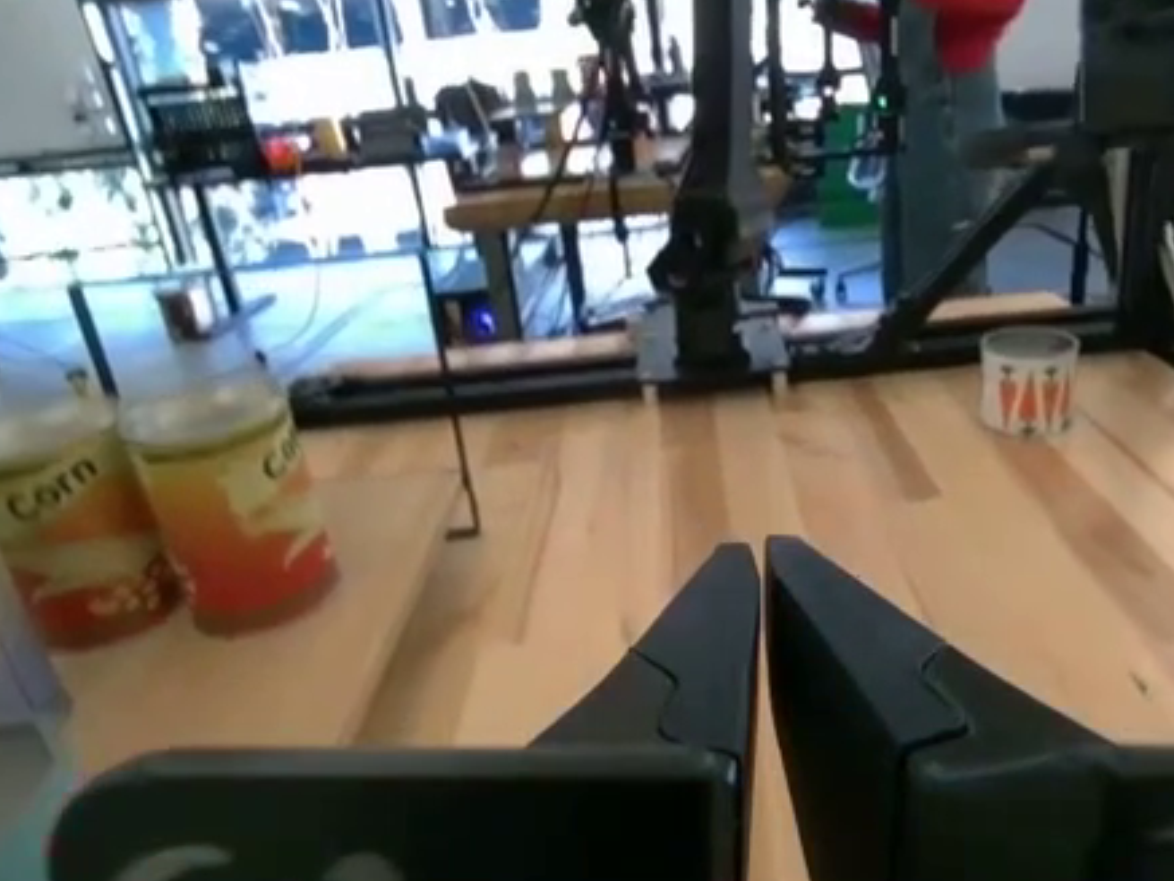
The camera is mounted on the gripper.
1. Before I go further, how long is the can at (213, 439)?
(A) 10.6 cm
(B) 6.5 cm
A
